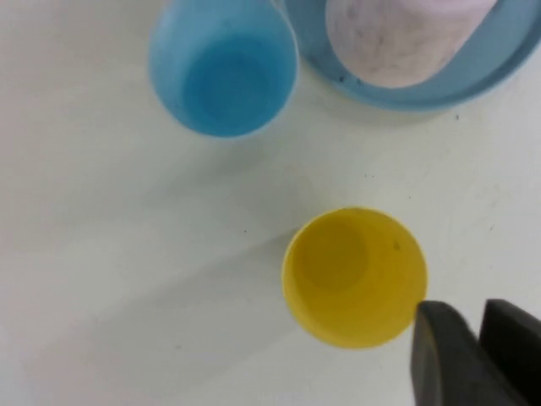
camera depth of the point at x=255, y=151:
38 centimetres.
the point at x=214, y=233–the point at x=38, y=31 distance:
20 centimetres.
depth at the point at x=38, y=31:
38 centimetres.
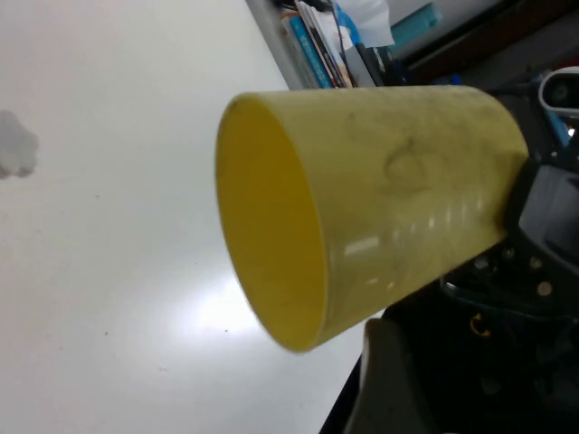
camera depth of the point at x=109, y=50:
52 centimetres.
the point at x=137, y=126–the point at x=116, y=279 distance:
16 centimetres.
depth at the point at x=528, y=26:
134 centimetres.
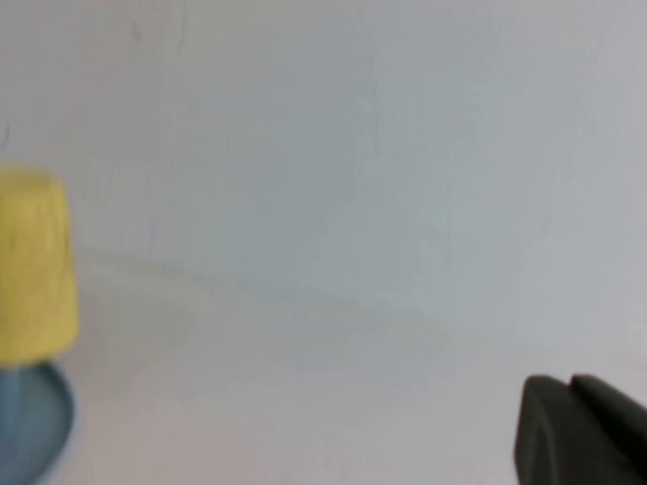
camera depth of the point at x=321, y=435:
42 centimetres.
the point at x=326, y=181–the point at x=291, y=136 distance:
6 centimetres.
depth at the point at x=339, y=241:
63 centimetres.
